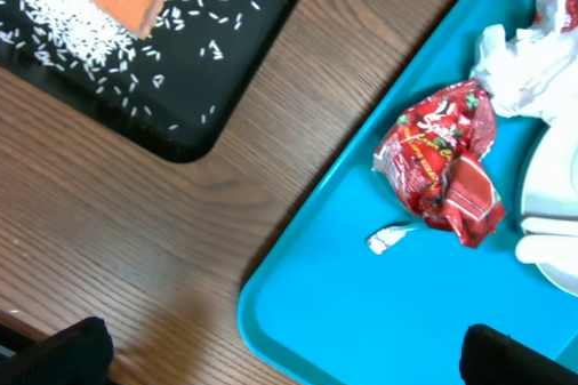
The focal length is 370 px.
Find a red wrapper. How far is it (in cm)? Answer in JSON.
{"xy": [441, 136], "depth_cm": 27.7}
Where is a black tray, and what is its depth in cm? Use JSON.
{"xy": [198, 95], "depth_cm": 27.1}
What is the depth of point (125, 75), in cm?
26.3
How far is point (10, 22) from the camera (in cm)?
25.0
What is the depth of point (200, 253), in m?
0.298
